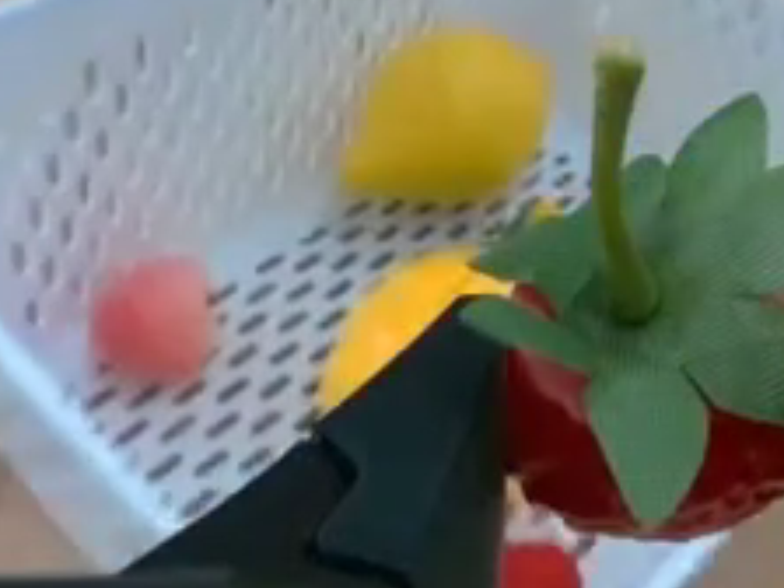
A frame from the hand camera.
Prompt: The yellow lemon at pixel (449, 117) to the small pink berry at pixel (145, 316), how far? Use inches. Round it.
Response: 3 in.

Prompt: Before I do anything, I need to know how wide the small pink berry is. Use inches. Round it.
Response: 1 in.

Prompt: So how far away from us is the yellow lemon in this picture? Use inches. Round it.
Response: 11 in.

